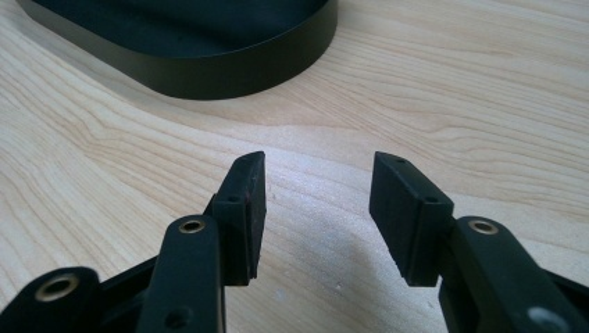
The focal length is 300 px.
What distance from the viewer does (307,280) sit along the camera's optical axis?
0.12m

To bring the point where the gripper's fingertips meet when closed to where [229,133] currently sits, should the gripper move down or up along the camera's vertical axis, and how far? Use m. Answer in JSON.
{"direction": "up", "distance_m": 0.026}

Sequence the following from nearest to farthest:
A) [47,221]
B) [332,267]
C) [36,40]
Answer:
[332,267]
[47,221]
[36,40]

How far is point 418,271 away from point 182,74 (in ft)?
0.47

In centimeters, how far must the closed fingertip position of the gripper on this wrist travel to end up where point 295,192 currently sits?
2.6

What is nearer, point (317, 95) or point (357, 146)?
point (357, 146)

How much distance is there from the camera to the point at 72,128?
0.557 ft

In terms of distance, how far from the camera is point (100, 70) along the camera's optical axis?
0.645 ft

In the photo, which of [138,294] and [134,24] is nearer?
[138,294]

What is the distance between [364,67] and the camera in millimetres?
179

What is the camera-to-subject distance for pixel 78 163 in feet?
0.51

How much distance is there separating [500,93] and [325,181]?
0.11 m

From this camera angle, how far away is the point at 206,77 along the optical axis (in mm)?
158

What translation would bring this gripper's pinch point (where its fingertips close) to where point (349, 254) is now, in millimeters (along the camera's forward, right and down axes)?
(8, 13, 27)

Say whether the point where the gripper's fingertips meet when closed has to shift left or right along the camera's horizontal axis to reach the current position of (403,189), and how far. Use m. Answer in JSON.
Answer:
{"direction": "right", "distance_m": 0.021}

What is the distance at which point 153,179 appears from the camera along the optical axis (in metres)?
0.15

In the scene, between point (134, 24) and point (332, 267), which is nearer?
point (332, 267)

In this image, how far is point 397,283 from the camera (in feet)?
0.37

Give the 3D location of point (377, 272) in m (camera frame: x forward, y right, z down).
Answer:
(0.116, 0.032, 0.041)

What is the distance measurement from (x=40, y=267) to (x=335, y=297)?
12.4 cm

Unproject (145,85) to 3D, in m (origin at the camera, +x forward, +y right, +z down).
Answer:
(0.182, -0.090, -0.050)

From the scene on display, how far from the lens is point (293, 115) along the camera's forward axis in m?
0.16

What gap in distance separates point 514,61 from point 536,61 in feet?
0.04

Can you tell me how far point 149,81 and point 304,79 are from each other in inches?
3.56

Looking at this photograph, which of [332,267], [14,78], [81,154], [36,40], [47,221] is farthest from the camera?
[36,40]

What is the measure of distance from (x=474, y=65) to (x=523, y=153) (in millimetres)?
62

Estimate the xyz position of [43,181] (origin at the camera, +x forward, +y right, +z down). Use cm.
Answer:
(15.1, -12.6, 0.7)
